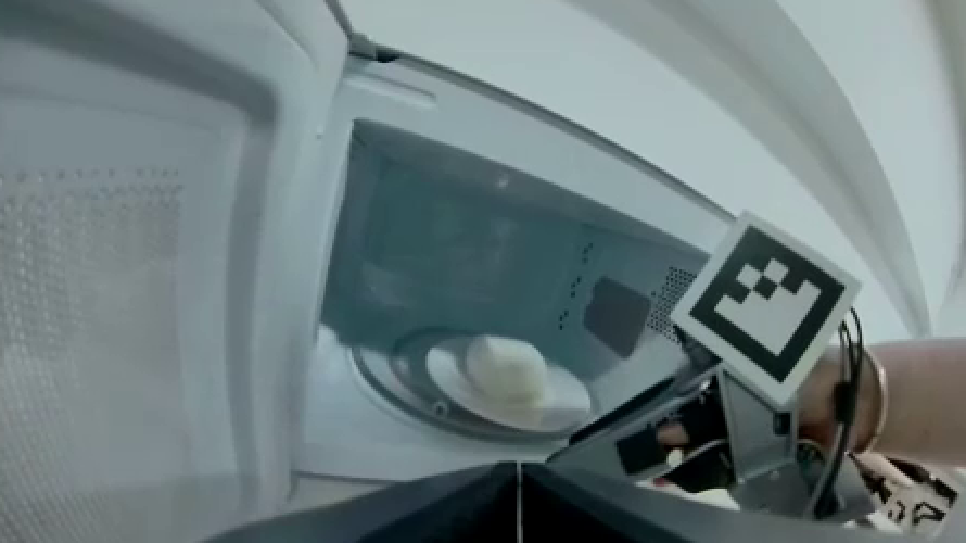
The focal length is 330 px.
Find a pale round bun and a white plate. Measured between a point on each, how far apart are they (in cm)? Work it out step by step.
Pale round bun: at (504, 368), depth ~ 25.8 cm
White plate: at (565, 407), depth ~ 27.1 cm
Difference across the image ~ 6.3 cm
Depth difference = 27.1 - 25.8 = 1.3 cm
Straight-line distance = sqrt(difference across the image**2 + depth difference**2) = sqrt(6.3**2 + 1.3**2) = 6.4 cm
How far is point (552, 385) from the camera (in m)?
0.286
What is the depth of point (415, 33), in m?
0.358
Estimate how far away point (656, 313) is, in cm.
30.6
